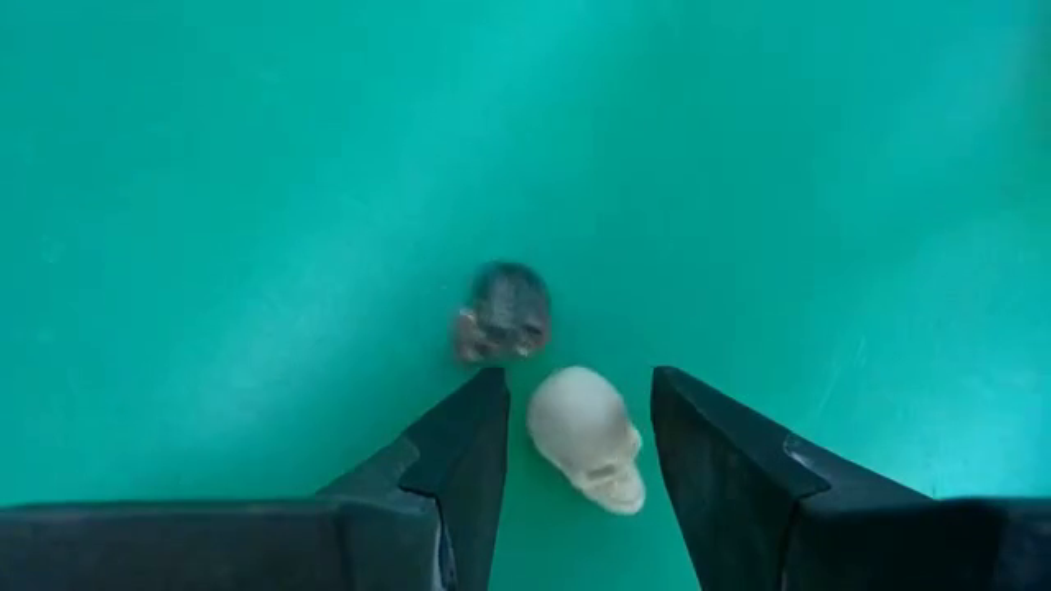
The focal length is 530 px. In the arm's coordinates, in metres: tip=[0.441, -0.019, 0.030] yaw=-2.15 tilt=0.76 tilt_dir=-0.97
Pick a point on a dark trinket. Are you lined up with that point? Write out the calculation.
Dark trinket: at (504, 312)
Spot straight below the gripper: (579, 393)
Error right in the picture ≈ -0.015 m
Error up in the picture ≈ 0.017 m
Picture right, in the arm's axes = (cos(yaw), sin(yaw)) = (cos(-2.15), sin(-2.15)) = (-0.547, -0.837)
Picture up, in the arm's axes = (-sin(yaw), cos(yaw)) = (0.837, -0.547)
Move = error right × picture right + error up × picture up = -0.015 × (-0.547, -0.837) + 0.017 × (0.837, -0.547) = (0.022, 0.003) m
Goal = tip + move = (0.441, -0.019) + (0.022, 0.003) = (0.463, -0.016) m
Distance to move = √(0.022² + 0.003²) = 0.022 m
Lined up (within 0.02 m)? 0.022 ≥ 0.02, so no
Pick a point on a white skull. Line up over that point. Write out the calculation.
White skull: at (587, 439)
Spot straight below the gripper: (579, 393)
Error right in the picture ≈ 0.000 m
Error up in the picture ≈ -0.009 m
Picture right, in the arm's axes = (cos(yaw), sin(yaw)) = (cos(-2.15), sin(-2.15)) = (-0.547, -0.837)
Picture up, in the arm's axes = (-sin(yaw), cos(yaw)) = (0.837, -0.547)
Move = error right × picture right + error up × picture up = 0.000 × (-0.547, -0.837) + (-0.009) × (0.837, -0.547) = (-0.008, 0.005) m
Goal = tip + move = (0.441, -0.019) + (-0.008, 0.005) = (0.433, -0.014) m
Distance to move = √((-0.008)² + 0.005²) = 0.009 m
Lined up before the move (within 0.02 m)? 0.009 < 0.02, so yes
